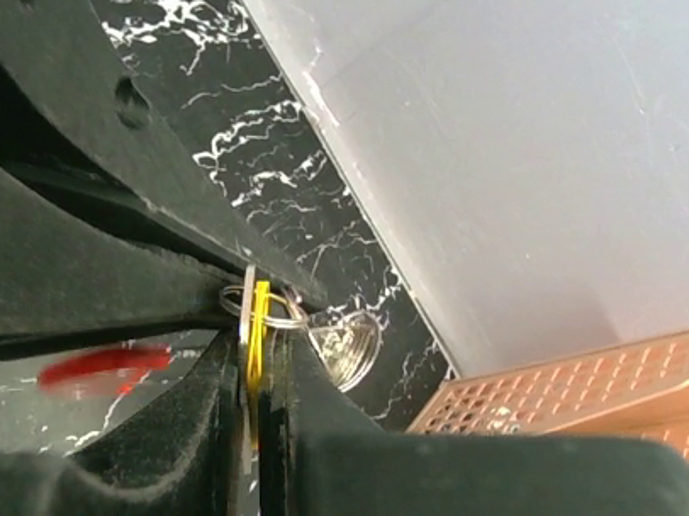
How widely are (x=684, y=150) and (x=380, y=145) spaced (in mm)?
285

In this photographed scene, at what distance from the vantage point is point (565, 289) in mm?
677

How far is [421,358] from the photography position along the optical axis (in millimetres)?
719

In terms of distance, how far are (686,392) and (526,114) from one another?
27.7 centimetres

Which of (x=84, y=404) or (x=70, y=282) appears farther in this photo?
(x=84, y=404)

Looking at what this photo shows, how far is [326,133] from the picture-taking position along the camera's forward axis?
72.6cm

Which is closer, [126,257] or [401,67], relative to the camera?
[126,257]

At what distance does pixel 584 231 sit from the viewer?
0.645 meters

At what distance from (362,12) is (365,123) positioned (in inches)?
4.41

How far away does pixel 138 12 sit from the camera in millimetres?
599

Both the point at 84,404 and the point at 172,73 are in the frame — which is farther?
the point at 172,73

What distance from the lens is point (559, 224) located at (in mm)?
655

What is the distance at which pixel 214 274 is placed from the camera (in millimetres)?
133

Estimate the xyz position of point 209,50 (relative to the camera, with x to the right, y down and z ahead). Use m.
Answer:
(-0.133, -0.204, 0.647)

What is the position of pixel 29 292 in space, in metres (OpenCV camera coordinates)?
(-0.043, 0.005, 0.088)

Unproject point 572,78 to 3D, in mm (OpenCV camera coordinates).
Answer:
(197, -155, 594)

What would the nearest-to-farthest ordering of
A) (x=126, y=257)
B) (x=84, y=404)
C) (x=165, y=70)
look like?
(x=126, y=257) < (x=84, y=404) < (x=165, y=70)

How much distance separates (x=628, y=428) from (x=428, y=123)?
343mm

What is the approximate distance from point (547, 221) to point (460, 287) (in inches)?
4.95

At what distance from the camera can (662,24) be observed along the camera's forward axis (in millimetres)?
543

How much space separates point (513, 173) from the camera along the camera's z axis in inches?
25.86

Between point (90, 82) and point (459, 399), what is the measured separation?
62.5cm

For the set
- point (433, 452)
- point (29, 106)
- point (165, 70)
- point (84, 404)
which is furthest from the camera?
point (165, 70)
